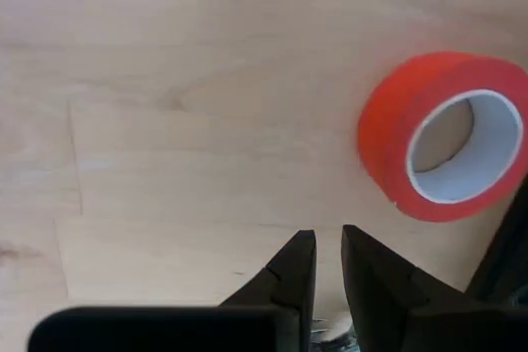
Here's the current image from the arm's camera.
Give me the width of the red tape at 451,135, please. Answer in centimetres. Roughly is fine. About 6 centimetres, judging by the image.
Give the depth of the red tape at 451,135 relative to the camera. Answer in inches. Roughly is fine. It's about 6 inches away.
